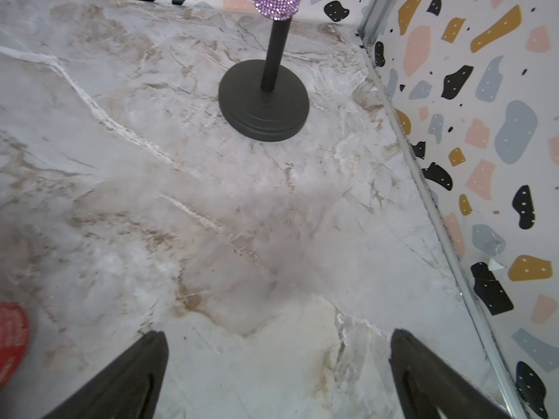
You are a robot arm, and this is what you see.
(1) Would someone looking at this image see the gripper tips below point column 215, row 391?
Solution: nope
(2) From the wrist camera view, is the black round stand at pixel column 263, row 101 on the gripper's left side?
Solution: yep
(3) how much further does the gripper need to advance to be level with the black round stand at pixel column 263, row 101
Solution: about 23.4 centimeters
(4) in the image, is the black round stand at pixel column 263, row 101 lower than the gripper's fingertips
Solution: nope
